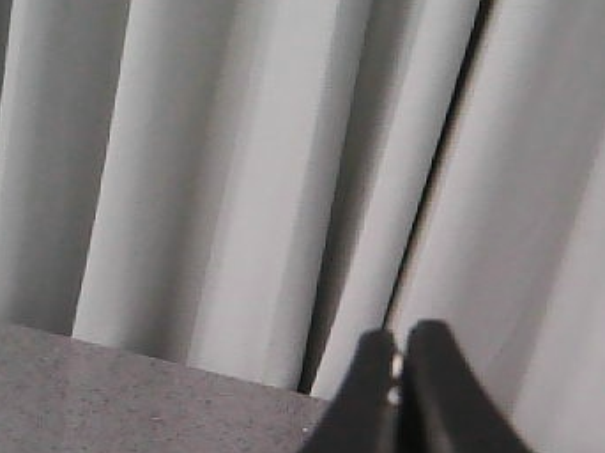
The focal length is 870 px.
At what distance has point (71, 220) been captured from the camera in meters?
0.755

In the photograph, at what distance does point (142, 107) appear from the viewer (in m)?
0.671

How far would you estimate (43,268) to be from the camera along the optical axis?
2.510ft

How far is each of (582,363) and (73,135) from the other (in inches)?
17.70

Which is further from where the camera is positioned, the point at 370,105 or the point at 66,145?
the point at 66,145

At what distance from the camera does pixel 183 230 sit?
2.400 ft

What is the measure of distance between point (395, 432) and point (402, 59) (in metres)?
0.577

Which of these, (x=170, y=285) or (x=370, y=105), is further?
(x=170, y=285)

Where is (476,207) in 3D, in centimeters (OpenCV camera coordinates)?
(13.0, -1.3, 64.6)

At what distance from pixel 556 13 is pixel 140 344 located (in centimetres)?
42.5

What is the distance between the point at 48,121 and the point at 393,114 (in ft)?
0.906

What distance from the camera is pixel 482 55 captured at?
626 millimetres

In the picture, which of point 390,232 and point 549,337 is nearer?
point 390,232

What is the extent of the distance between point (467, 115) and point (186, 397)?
0.295 metres

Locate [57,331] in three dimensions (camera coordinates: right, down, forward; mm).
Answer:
(-206, 88, 782)

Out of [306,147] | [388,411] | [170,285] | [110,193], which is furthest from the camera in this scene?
[170,285]

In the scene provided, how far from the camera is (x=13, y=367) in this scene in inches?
26.68

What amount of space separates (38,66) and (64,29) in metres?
0.035

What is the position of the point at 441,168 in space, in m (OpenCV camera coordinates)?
(0.106, -0.043, 0.656)

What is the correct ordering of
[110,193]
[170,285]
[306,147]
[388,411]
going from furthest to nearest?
1. [170,285]
2. [110,193]
3. [306,147]
4. [388,411]

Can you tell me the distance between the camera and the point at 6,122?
70.3cm

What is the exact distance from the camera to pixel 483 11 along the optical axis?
63.2 centimetres

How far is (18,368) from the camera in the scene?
2.217ft
